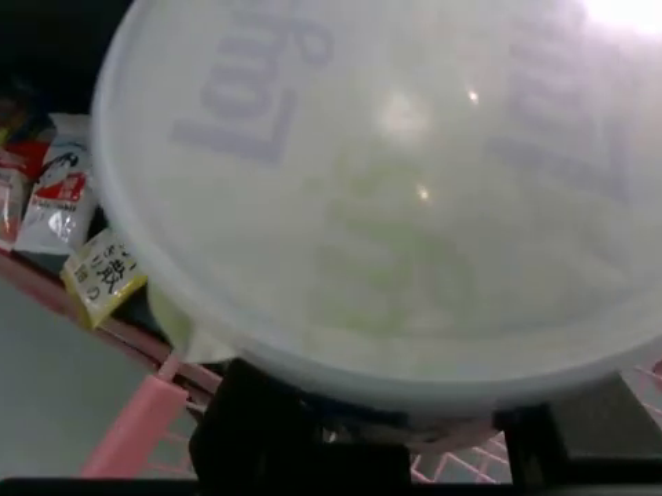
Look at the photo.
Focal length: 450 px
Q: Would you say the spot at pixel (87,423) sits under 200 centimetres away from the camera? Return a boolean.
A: true
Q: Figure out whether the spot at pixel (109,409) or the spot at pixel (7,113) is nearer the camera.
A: the spot at pixel (7,113)
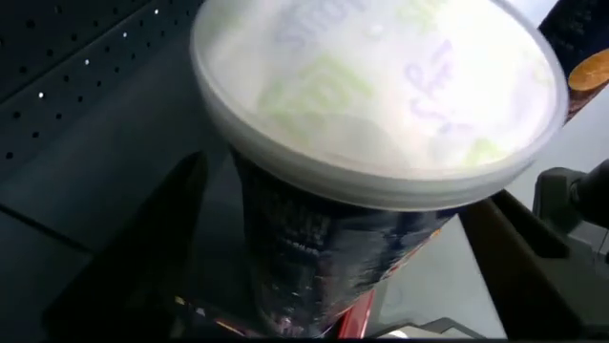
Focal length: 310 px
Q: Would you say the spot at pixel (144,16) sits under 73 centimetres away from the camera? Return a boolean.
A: true
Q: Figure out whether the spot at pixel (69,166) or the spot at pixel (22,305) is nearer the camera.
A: the spot at pixel (22,305)
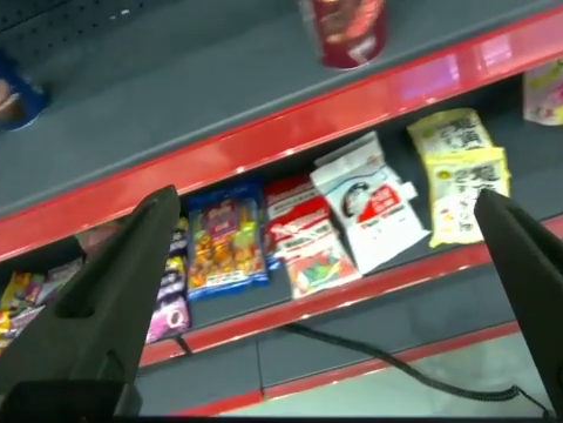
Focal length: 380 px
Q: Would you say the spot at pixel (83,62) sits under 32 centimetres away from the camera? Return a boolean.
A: false
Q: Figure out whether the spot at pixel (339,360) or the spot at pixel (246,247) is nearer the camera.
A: the spot at pixel (246,247)
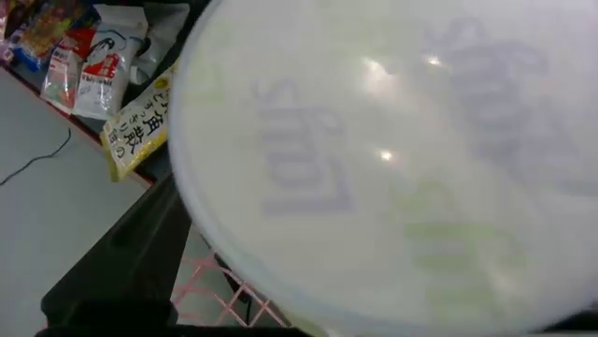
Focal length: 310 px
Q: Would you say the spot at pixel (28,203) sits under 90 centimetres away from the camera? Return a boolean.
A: false
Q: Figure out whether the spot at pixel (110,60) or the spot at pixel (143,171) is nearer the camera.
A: the spot at pixel (143,171)
